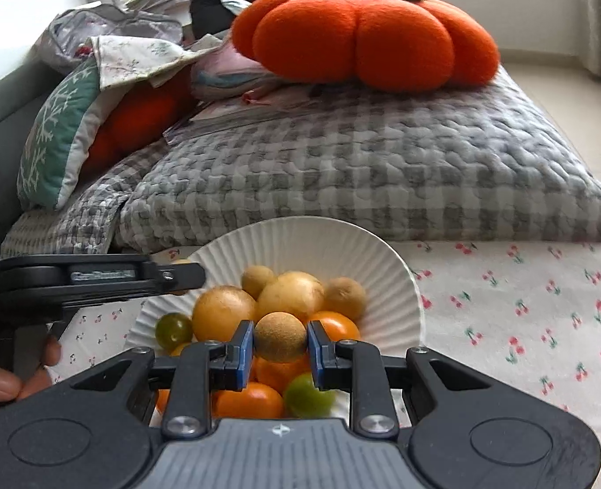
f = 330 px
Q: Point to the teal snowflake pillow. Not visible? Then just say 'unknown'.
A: x=57, y=129
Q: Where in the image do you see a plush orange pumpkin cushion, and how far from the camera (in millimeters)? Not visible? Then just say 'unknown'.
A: x=371, y=36, 281 mm
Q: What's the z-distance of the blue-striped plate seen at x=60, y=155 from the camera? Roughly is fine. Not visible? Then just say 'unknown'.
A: unknown
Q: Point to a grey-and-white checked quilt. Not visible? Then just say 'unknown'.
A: x=371, y=173
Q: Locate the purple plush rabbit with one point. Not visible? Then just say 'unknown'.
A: unknown
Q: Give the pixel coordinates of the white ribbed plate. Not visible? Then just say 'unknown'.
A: x=304, y=239
